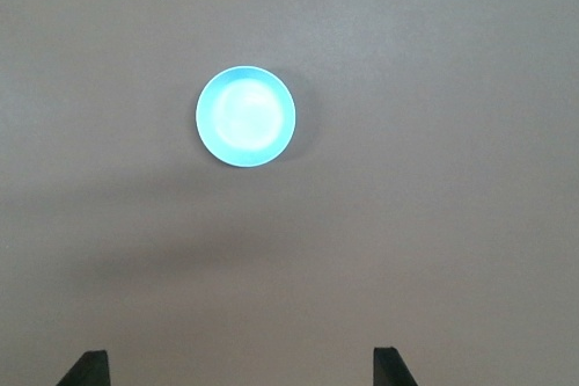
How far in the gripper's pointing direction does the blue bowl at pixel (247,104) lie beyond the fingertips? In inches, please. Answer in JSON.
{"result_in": 16.9}
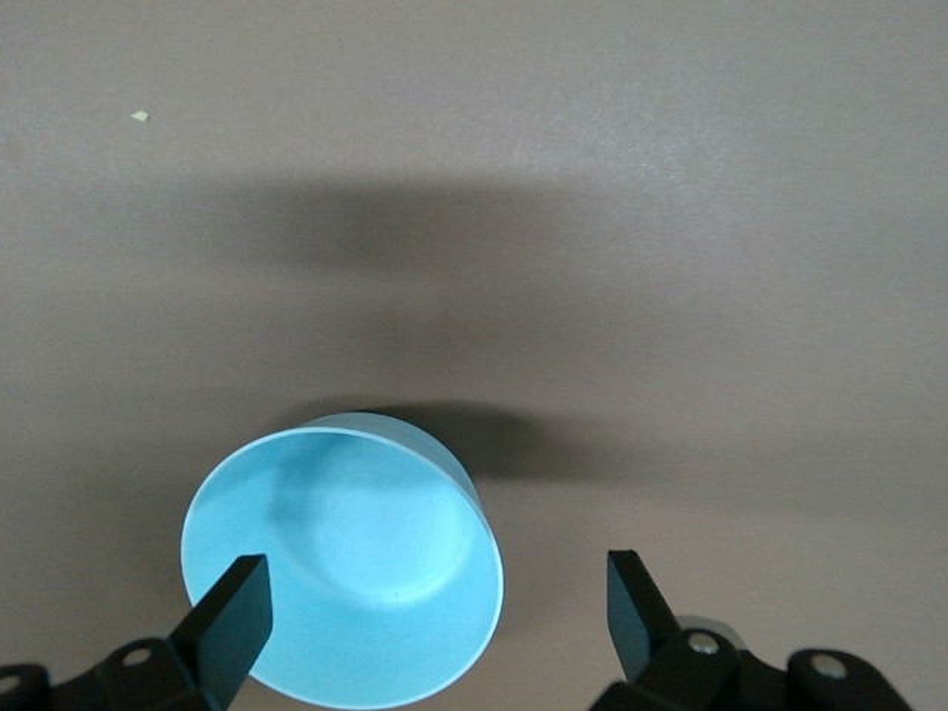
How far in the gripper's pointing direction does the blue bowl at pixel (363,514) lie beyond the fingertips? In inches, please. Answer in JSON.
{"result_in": 3.5}
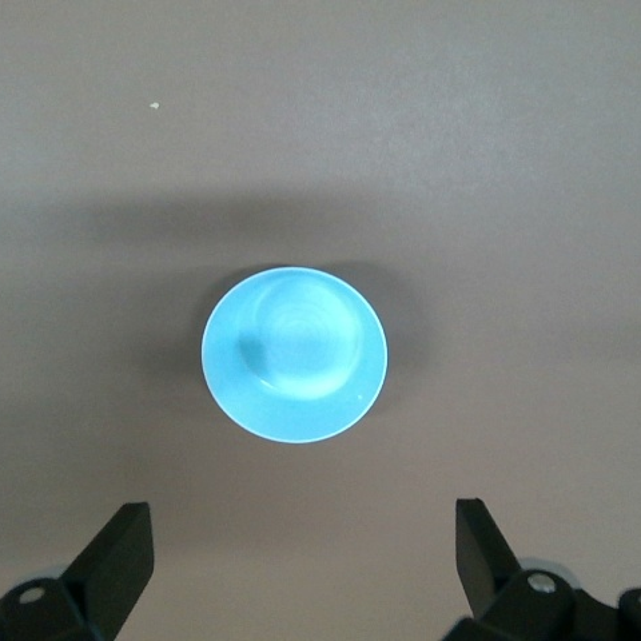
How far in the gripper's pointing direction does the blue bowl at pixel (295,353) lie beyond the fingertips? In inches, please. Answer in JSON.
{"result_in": 8.7}
